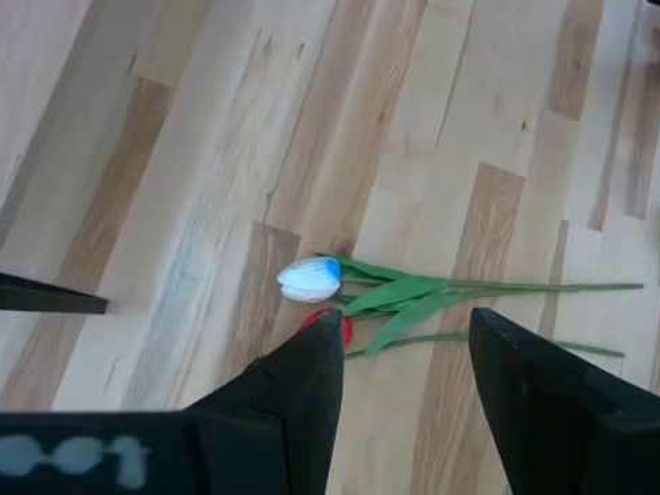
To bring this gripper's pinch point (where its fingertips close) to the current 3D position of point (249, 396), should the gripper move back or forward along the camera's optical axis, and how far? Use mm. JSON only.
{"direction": "back", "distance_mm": 42}

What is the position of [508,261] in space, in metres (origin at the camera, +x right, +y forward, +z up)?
(0.159, 0.384, -0.013)

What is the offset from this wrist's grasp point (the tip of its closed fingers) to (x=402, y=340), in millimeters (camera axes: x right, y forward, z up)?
(39, 253, -56)

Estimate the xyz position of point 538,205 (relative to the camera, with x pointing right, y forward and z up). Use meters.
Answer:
(0.192, 0.394, 0.039)

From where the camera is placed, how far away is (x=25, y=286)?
339mm

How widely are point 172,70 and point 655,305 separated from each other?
48.0 cm

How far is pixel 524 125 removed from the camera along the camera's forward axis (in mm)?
405

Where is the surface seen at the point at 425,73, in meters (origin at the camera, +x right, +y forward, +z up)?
(0.087, 0.400, 0.158)

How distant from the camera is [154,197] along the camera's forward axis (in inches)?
14.12

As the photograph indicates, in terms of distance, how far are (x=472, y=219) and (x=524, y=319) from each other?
0.100 m

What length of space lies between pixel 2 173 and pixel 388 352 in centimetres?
27.2

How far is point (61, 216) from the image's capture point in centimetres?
35.0

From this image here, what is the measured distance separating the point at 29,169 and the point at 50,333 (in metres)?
0.169

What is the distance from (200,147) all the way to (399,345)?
227 millimetres

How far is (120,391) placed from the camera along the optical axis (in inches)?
13.25

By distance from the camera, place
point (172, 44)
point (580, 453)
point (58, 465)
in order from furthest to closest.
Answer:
point (172, 44), point (580, 453), point (58, 465)

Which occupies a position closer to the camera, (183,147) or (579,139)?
(183,147)

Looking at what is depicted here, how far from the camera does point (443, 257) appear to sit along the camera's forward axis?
0.377 meters

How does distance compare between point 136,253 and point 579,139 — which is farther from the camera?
point 579,139

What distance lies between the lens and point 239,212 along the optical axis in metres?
0.364

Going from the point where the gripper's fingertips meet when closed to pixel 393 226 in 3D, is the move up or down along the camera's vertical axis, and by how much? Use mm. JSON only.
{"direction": "up", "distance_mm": 38}

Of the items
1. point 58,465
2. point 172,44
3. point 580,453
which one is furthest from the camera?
point 172,44

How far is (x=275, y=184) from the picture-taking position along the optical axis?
1.216 feet

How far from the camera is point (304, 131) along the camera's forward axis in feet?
1.247

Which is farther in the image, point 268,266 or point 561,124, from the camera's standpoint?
point 561,124

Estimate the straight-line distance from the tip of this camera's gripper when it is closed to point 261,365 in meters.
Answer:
0.045

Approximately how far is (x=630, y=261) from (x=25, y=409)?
0.512m
